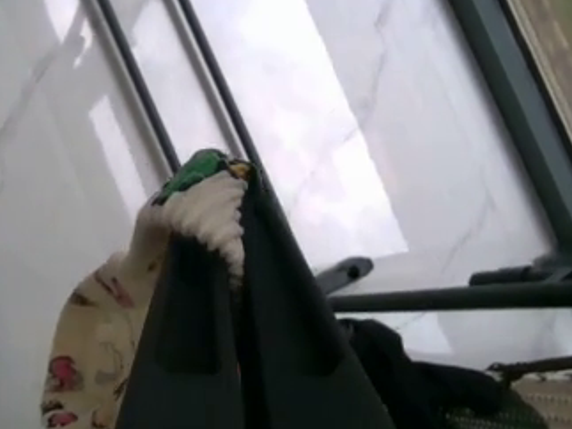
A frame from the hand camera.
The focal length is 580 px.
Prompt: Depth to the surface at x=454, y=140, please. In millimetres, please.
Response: 1290mm

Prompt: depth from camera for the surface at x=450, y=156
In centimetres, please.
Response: 127.8cm

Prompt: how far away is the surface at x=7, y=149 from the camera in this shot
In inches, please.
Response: 32.8in

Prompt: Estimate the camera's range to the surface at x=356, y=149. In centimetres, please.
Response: 116.4cm

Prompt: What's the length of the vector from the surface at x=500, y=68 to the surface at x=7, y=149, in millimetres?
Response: 1029mm

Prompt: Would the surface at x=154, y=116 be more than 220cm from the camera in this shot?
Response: no

